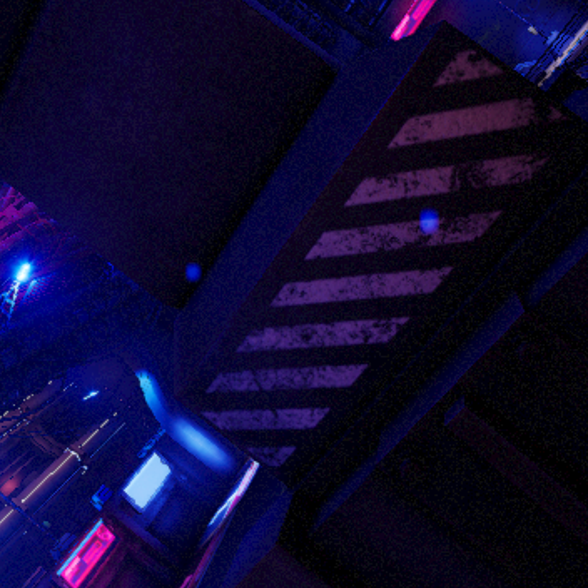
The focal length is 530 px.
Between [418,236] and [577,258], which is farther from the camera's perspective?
[418,236]

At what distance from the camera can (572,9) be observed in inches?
1047

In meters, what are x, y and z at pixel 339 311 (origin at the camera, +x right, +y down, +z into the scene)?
(0.26, 0.09, 3.08)

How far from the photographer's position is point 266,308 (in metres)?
3.19

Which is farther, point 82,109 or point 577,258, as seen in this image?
point 82,109

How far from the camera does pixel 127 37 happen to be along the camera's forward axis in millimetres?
3271

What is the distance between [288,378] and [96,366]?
37.7 m

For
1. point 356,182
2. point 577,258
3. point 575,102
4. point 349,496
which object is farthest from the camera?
point 575,102

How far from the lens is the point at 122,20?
10.6 ft

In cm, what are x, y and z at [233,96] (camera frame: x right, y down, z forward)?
(-38, -124, 323)

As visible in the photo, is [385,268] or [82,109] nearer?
[385,268]

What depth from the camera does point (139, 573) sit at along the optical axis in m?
26.5

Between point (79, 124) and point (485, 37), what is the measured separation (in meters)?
30.0

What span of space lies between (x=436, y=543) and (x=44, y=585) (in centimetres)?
2495

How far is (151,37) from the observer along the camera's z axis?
3235 millimetres

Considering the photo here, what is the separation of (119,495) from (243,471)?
260 inches

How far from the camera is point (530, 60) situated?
27839mm

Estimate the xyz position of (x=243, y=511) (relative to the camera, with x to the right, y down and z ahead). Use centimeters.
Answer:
(-208, 877, 2264)

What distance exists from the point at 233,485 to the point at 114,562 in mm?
7183

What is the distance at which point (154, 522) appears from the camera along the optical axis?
28979 mm

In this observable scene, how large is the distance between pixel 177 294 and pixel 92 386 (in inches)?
1497

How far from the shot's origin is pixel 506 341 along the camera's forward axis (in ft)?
7.97

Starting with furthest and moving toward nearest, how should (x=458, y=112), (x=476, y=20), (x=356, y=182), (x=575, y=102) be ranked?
(x=476, y=20)
(x=575, y=102)
(x=356, y=182)
(x=458, y=112)
